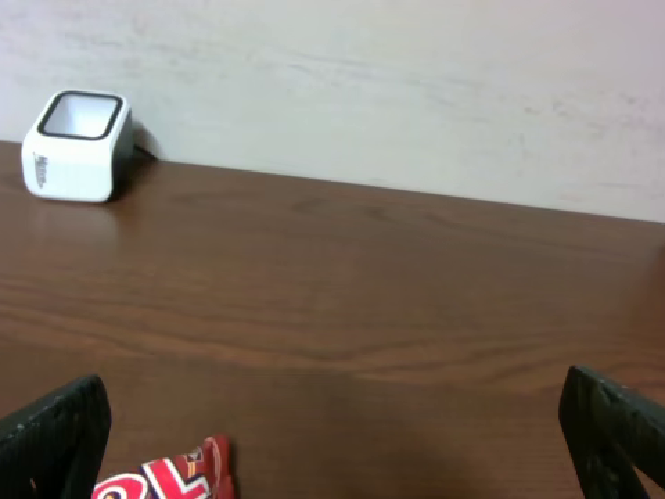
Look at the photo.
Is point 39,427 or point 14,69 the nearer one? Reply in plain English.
I'd say point 39,427.
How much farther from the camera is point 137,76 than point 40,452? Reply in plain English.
The gap is 45.3 cm.
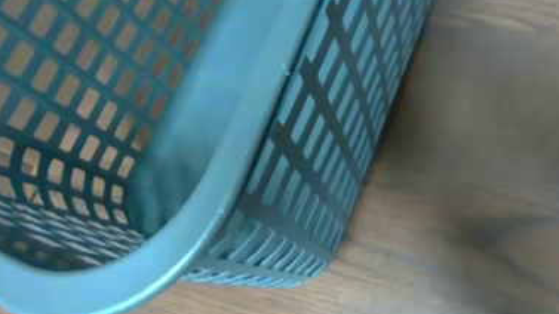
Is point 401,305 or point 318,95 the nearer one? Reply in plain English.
I'd say point 318,95.
